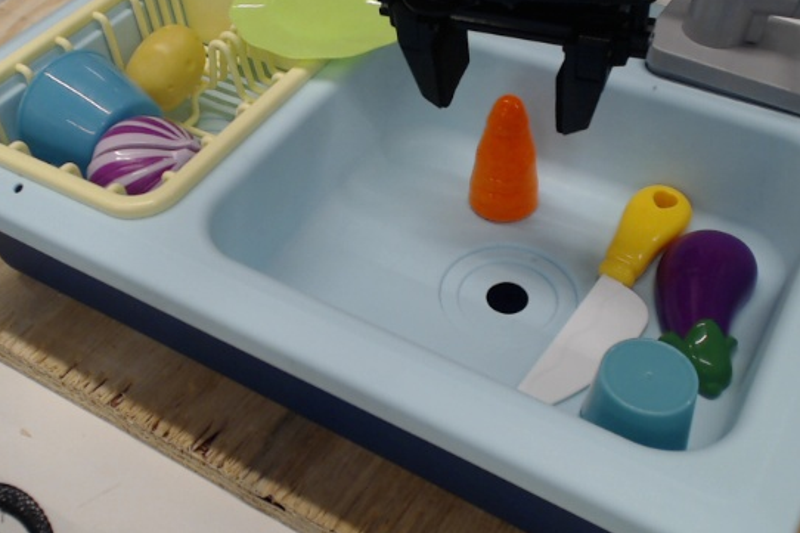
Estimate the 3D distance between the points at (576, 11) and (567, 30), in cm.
0.8
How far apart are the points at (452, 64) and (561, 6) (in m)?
0.057
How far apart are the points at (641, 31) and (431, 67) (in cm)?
7.9
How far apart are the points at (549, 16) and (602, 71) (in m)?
0.027
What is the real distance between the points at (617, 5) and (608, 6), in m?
0.003
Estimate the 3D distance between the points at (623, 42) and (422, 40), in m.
0.072
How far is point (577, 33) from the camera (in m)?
0.303
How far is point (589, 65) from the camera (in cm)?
30.3
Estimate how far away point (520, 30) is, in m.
0.316
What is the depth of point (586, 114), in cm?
32.7
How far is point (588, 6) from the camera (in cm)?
29.8
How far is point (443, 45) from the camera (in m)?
0.341
